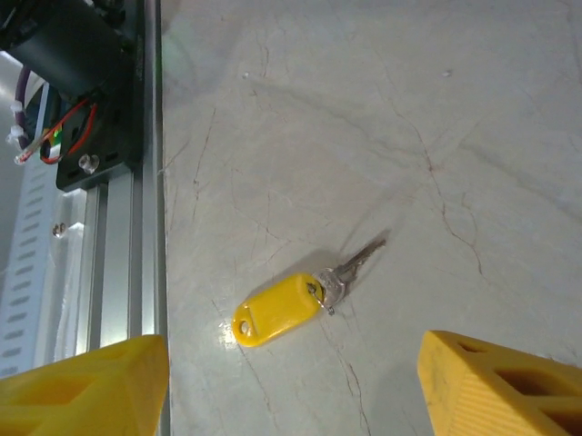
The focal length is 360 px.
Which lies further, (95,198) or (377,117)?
(95,198)

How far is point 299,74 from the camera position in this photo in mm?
216

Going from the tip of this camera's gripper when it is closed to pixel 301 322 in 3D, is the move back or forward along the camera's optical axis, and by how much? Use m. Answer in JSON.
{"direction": "forward", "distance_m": 0.068}

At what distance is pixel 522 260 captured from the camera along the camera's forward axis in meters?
0.139

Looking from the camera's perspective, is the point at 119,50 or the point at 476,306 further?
the point at 119,50

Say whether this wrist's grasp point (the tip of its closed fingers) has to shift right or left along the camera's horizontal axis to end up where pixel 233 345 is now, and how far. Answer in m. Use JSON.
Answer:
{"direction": "left", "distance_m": 0.027}

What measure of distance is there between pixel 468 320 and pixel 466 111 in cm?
9.7

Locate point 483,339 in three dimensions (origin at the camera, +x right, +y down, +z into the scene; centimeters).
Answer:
(7.5, 4.6, 13.5)

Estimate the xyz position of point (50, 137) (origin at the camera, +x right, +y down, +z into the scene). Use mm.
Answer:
(-186, -64, 278)

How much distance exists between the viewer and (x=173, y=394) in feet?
0.572

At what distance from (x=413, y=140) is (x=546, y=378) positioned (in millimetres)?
127

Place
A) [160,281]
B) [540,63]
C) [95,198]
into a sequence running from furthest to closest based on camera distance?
1. [95,198]
2. [160,281]
3. [540,63]

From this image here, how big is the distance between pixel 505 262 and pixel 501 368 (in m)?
0.084

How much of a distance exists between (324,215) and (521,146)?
0.302ft

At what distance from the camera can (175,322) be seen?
188 millimetres

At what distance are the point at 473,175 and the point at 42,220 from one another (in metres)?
0.282

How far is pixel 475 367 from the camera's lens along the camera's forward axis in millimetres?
70

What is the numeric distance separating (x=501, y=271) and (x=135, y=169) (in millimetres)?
220

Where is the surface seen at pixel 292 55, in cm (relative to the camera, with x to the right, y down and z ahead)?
(0.4, -10.3, 22.4)

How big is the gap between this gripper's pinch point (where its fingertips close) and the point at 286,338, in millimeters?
73

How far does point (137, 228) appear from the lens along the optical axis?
224 mm

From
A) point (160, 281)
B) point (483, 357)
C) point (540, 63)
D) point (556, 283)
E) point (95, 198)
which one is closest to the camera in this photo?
point (483, 357)

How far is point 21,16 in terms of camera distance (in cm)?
20.5

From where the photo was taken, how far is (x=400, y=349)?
145mm

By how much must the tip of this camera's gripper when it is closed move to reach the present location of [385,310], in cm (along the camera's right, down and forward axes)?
(4.0, 0.4, 5.9)

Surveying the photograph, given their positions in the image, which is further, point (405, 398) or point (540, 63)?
point (540, 63)

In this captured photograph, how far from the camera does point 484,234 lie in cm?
14.8
